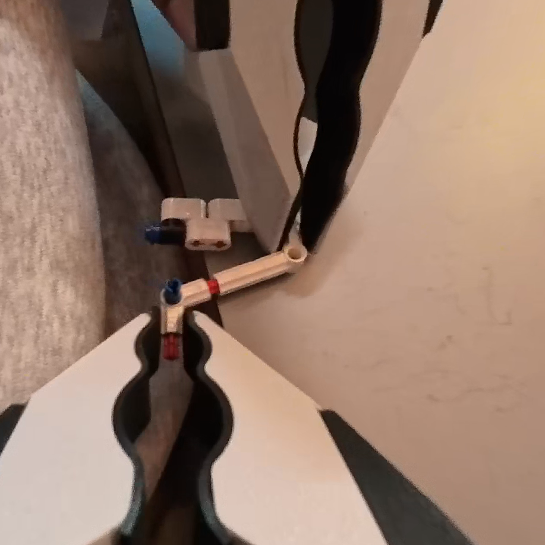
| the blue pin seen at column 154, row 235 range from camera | 6.3 inches. |
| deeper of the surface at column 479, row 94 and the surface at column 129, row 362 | The surface at column 479, row 94. |
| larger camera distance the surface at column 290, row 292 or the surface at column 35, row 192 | The surface at column 290, row 292. |
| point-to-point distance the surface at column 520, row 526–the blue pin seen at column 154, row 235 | 5.5 inches. |
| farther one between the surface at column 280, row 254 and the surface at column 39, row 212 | The surface at column 280, row 254. |
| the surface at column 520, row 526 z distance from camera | 5.7 inches. |
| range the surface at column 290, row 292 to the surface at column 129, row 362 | 3.0 inches. |
